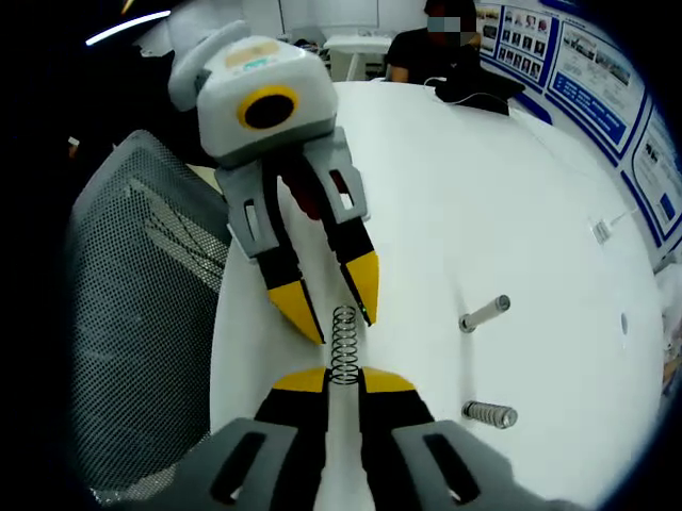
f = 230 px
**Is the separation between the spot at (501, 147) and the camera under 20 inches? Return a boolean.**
True

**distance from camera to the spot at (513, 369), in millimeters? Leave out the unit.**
144

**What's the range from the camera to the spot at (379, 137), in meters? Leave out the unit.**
0.298

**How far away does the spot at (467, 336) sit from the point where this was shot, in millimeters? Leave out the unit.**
163

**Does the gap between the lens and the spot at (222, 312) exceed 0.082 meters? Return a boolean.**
True

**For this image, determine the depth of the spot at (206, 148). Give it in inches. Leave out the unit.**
3.5

